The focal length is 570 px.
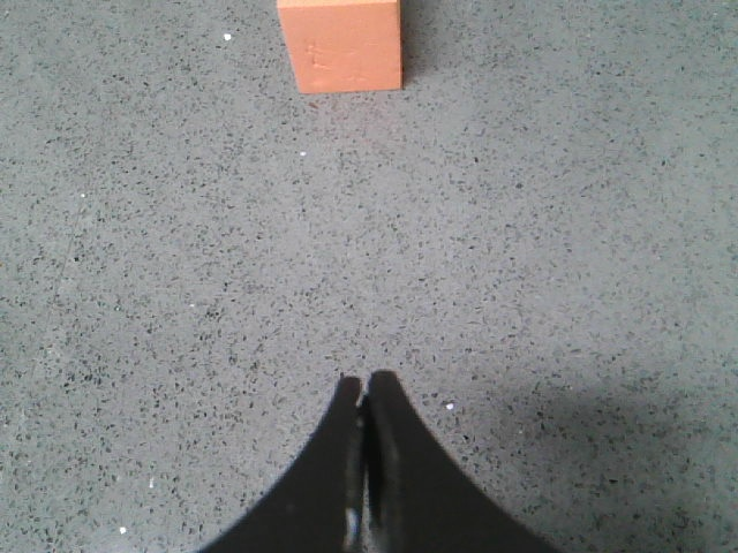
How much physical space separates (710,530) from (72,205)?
0.340m

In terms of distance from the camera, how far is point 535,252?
279 mm

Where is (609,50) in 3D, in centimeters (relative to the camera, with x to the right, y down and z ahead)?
(14.0, -12.2, 32.8)

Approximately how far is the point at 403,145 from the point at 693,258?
15.4cm

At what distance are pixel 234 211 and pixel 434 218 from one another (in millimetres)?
106

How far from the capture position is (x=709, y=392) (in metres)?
0.245

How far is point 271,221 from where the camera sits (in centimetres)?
30.0

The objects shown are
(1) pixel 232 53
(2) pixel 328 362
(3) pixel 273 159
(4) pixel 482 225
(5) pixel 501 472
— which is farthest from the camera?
(1) pixel 232 53

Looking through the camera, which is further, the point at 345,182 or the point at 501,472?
the point at 345,182

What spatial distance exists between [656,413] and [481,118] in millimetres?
172

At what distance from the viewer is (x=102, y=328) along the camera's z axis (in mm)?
283

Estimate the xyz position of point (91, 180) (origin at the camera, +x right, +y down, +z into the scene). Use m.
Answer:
(-0.154, -0.047, 0.322)

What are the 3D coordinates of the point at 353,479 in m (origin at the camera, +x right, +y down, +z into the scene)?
(-0.002, 0.030, 0.079)

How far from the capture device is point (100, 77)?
0.355m

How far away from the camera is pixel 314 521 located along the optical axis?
68 mm

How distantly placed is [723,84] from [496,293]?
0.177 metres

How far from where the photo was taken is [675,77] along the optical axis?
1.036 feet

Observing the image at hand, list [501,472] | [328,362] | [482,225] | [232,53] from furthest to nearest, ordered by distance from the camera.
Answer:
[232,53]
[482,225]
[328,362]
[501,472]

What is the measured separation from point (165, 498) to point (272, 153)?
181mm

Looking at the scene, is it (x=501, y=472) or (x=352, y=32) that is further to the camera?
(x=352, y=32)

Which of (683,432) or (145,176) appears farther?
(145,176)

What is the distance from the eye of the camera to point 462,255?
0.282 meters

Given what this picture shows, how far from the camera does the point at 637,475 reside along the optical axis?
0.234 metres
